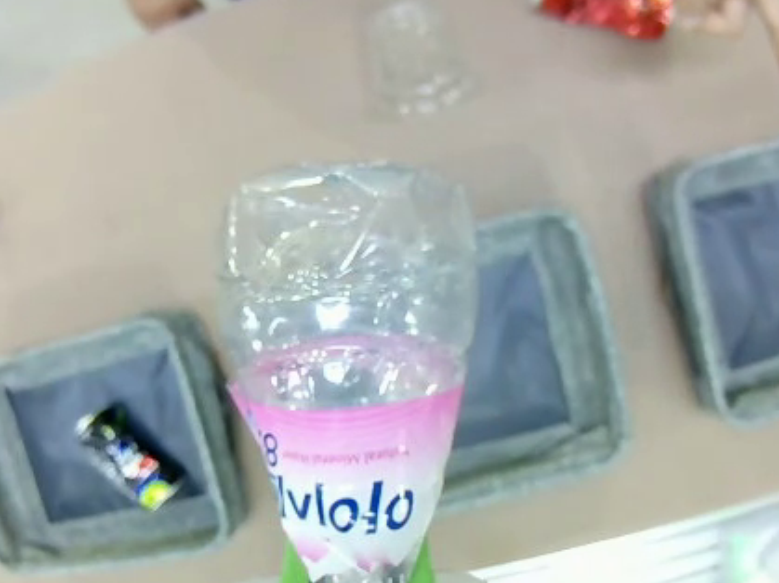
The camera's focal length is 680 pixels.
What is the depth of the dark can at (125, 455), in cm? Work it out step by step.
True span ≈ 11.0 cm
Edge pixels: (90, 414), (164, 500)
Span in the image = √((164 - 90)² + (500 - 414)²) = 113 px
Distance from the camera = focal length · true span / span in the image = 680 · 11.0 / 113 = 66.2 cm
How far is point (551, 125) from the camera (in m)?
0.558
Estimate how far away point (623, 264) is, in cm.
56.6
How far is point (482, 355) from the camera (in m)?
0.599
